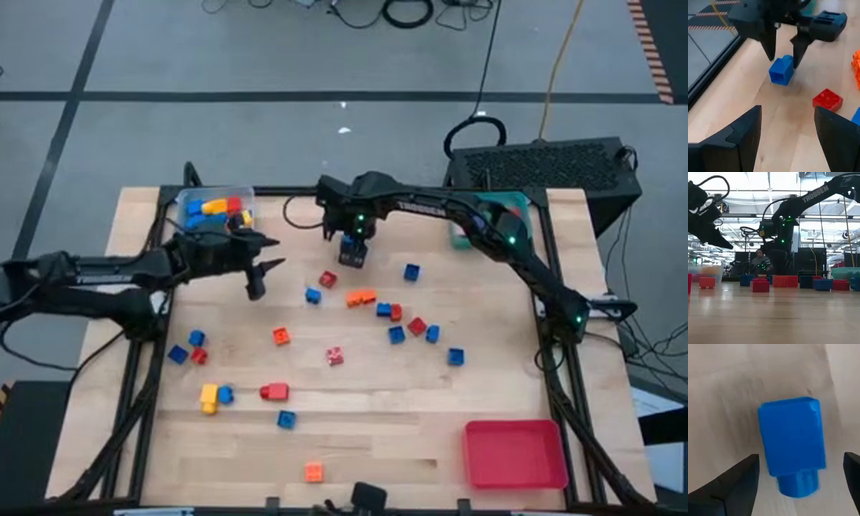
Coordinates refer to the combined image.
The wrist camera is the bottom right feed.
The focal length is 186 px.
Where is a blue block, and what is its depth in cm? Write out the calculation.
Pixel: (791, 445)
Edges: (764, 452), (824, 444)
Size in the image = √((824 − 764)² + (452 − 444)²) = 61 px
Physical size ≈ 3.0 cm
Depth = focal length × physical size ÷ size in the image = 186 × 3.0 ÷ 61 = 9.1 cm
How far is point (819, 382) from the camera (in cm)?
11.8
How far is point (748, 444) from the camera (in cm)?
12.5
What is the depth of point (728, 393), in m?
0.118
